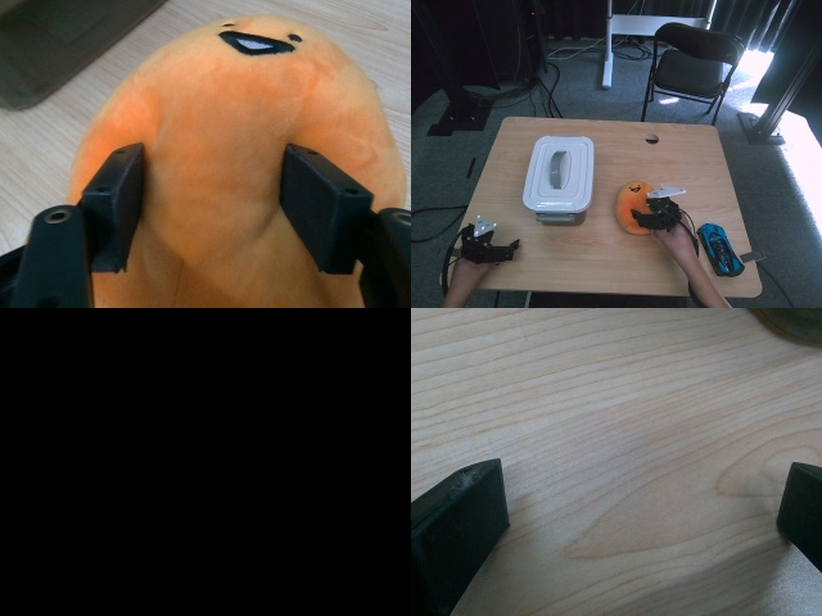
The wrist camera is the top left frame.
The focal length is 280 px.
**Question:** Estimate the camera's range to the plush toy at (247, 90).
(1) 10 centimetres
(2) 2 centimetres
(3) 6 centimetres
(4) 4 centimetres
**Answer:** (1) 10 centimetres

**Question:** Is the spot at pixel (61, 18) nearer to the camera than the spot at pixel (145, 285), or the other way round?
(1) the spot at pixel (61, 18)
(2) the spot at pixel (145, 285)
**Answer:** (2) the spot at pixel (145, 285)

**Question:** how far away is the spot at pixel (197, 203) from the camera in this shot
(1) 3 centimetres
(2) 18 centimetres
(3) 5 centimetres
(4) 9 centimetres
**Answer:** (4) 9 centimetres

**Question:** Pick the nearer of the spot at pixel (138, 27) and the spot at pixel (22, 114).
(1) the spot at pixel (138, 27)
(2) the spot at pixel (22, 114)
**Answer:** (2) the spot at pixel (22, 114)

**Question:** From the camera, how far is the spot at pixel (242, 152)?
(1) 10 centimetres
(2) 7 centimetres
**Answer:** (1) 10 centimetres

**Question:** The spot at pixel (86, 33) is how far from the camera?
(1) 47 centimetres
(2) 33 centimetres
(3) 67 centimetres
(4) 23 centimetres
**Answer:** (4) 23 centimetres

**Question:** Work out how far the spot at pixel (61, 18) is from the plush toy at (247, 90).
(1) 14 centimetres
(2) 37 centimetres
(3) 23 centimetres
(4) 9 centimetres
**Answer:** (3) 23 centimetres

